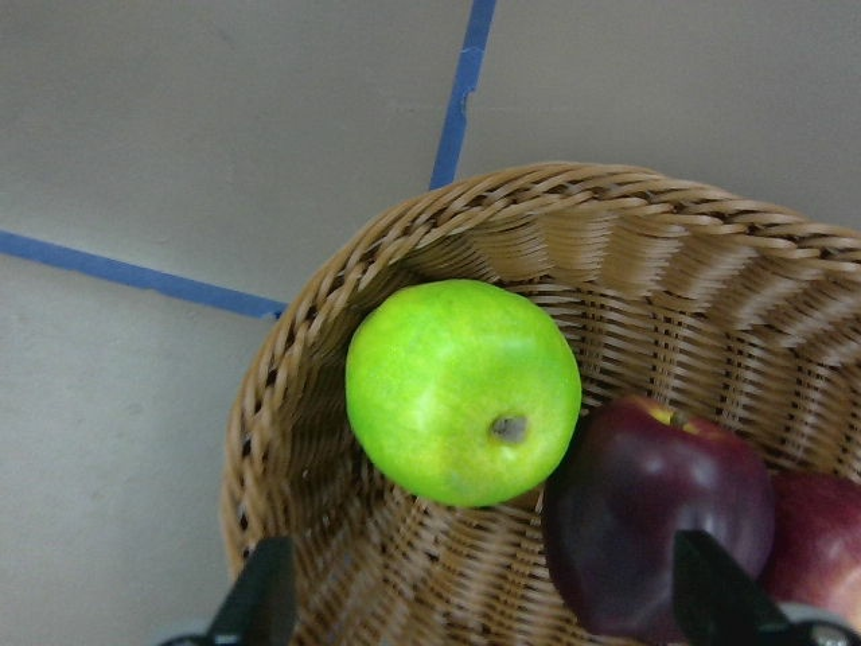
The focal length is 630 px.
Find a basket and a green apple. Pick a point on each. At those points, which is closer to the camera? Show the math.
Basket: at (704, 299), depth ≈ 25.3 cm
Green apple: at (464, 377), depth ≈ 20.1 cm
Comparison: 20.1 < 25.3
Closer: green apple
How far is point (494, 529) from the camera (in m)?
0.272
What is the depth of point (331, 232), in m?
0.281
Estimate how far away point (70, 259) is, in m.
0.282
